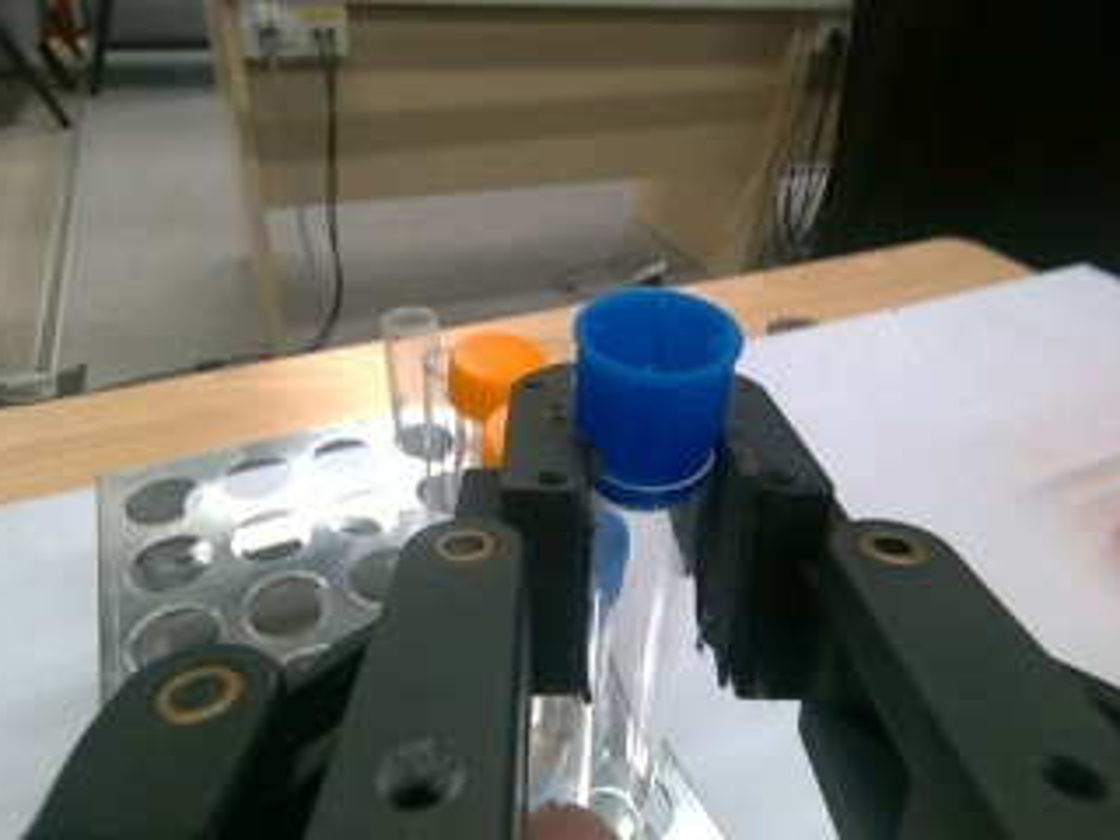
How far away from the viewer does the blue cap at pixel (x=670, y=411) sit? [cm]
8.7 cm
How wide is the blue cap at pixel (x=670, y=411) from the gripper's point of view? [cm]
1.8 cm
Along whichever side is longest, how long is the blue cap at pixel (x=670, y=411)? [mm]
27 mm
